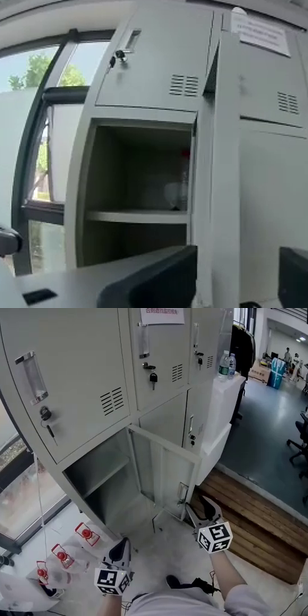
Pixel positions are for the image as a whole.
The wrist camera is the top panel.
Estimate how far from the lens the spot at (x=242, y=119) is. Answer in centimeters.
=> roughly 36.7 centimeters
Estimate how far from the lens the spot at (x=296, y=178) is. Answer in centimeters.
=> roughly 30.4 centimeters
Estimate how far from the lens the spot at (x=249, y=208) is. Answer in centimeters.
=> roughly 31.2 centimeters
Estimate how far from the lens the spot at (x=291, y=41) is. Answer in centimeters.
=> roughly 41.2 centimeters
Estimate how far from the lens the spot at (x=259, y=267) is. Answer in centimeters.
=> roughly 27.5 centimeters
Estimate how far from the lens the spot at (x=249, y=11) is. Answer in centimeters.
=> roughly 106.0 centimeters
